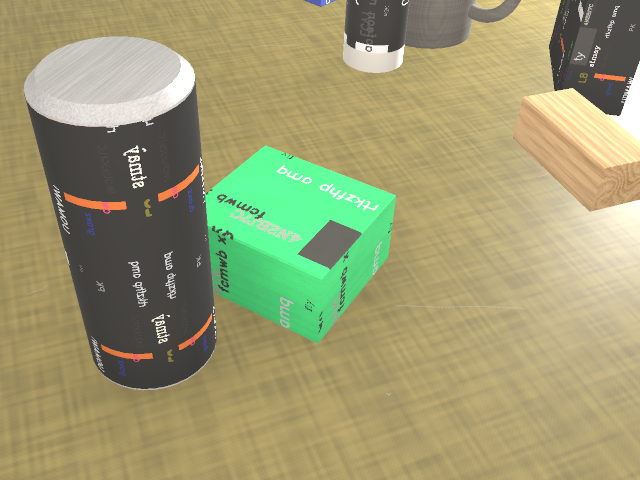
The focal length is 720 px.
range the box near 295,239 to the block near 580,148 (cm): 18
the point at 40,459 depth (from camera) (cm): 27
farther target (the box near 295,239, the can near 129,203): box
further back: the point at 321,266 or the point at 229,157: point at 229,157
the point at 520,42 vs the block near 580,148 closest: block near 580,148
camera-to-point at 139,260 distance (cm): 25
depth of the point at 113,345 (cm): 28
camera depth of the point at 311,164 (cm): 35
